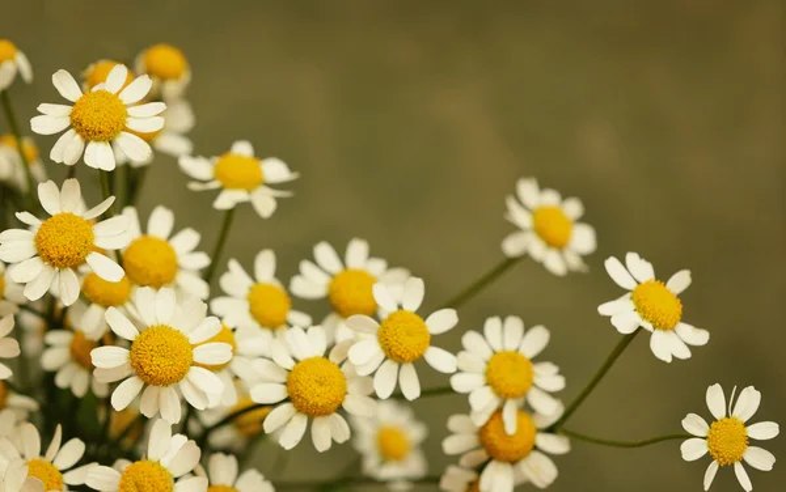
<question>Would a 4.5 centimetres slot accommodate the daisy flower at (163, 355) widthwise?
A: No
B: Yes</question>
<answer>B: Yes</answer>
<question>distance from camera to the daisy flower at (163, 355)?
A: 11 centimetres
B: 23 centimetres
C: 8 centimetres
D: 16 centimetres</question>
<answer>D: 16 centimetres</answer>
